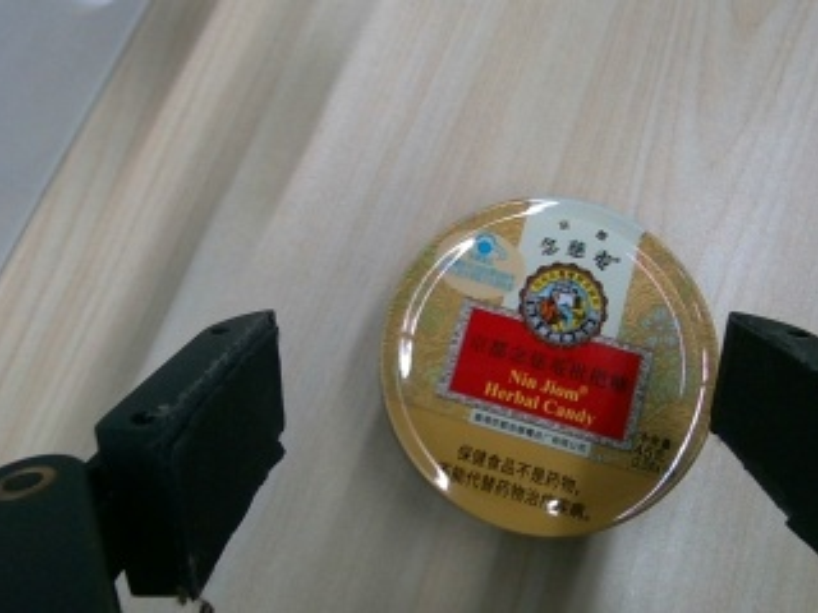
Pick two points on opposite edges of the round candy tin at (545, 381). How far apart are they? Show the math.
Actual span ≈ 6.9 cm
Edge pixels: (525, 533), (570, 202)
Apparent span = √((570 − 525)² + (533 − 202)²) = 334 px
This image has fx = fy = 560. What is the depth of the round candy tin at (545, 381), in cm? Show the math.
Depth = focal length × actual span ÷ apparent span = 560 × 6.9 ÷ 334 = 11.6 cm
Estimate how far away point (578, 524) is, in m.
0.108
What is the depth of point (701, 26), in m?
0.157
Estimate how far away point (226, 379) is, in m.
0.075
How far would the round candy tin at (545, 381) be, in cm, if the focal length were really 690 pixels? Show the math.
Depth = focal length × actual span ÷ apparent span = 690 × 6.9 ÷ 334 = 14.3 cm
